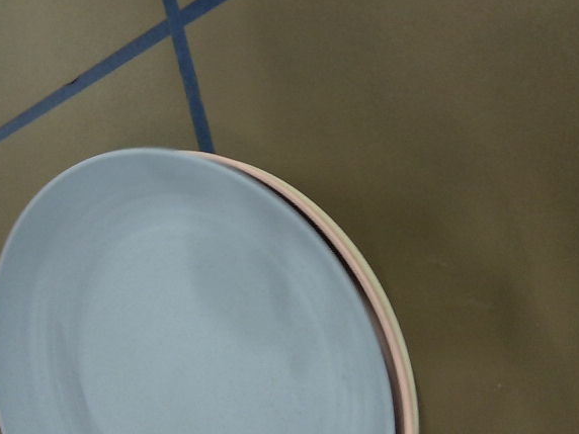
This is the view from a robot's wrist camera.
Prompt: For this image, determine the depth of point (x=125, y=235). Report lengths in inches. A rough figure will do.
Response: 10

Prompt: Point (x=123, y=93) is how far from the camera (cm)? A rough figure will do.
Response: 28

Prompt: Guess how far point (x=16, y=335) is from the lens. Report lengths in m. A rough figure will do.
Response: 0.27

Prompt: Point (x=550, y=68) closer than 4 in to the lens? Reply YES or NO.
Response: NO

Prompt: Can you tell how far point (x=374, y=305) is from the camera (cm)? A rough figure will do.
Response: 19

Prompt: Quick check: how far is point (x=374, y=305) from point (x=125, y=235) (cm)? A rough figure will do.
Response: 14

